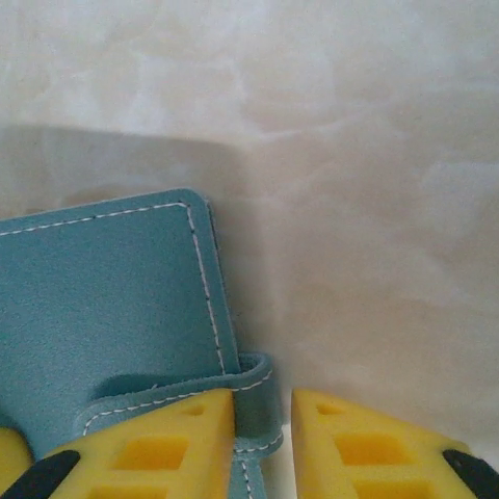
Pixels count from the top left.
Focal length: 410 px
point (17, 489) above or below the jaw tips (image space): below
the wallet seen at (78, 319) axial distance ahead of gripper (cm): 1.7
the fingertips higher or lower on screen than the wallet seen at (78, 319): lower
